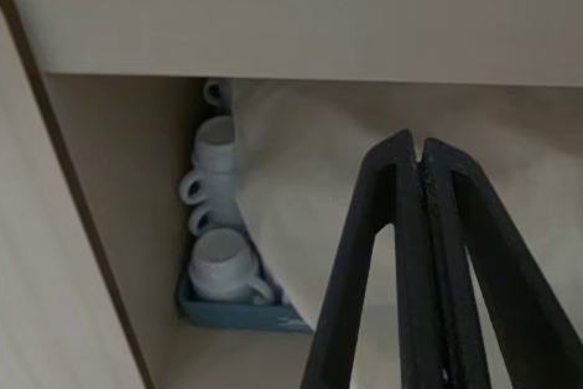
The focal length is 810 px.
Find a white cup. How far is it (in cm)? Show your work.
Position in the image: (224, 263)
Edge pixels: (230, 301), (235, 230)
Apparent span = sqrt((235 - 230)^2 + (301 - 230)^2) = 71 px
True span ≈ 7.3 cm
Distance from the camera = focal length * true span / apparent span = 810 * 7.3 / 71 = 83.3 cm
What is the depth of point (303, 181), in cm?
77.7
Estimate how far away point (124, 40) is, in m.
0.523
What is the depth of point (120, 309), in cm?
70.7
